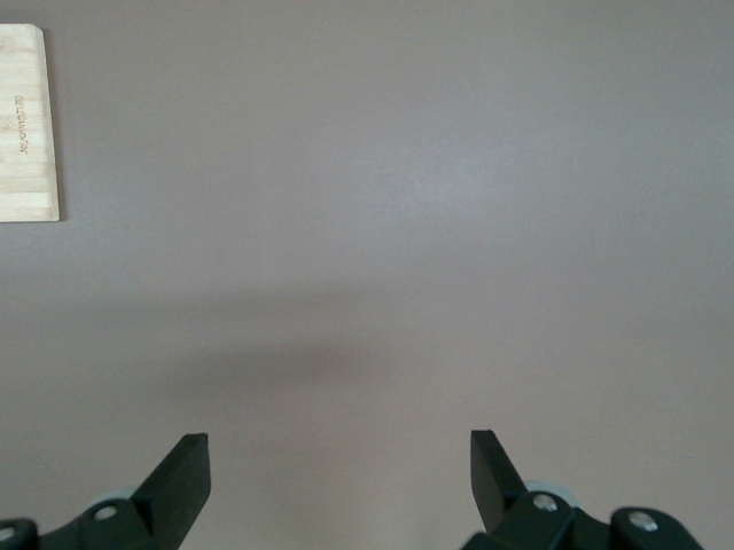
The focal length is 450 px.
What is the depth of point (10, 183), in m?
0.556
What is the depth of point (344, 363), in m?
0.595
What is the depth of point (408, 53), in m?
0.553
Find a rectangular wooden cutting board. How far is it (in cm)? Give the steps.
Location: (29, 195)
Edge pixels: (29, 25), (29, 220)
Span in the image = 220 − 25 = 195 px
Actual span ≈ 23.8 cm
Depth = focal length × actual span ÷ span in the image = 450 × 23.8 ÷ 195 = 54.9 cm
